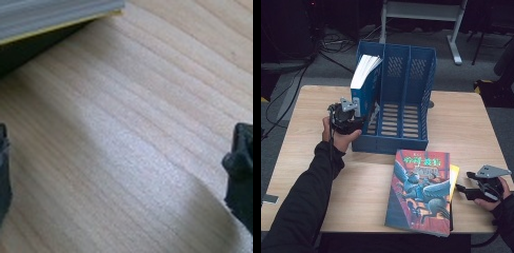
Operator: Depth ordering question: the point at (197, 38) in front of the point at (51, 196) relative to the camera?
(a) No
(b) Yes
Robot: a
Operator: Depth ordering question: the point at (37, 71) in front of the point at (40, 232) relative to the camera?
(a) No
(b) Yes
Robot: a
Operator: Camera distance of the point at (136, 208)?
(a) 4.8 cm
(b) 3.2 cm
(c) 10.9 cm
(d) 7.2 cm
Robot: c
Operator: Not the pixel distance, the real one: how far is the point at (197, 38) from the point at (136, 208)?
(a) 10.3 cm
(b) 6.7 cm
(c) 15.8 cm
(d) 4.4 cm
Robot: b
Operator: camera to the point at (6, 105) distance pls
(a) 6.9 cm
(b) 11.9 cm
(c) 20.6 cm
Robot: b
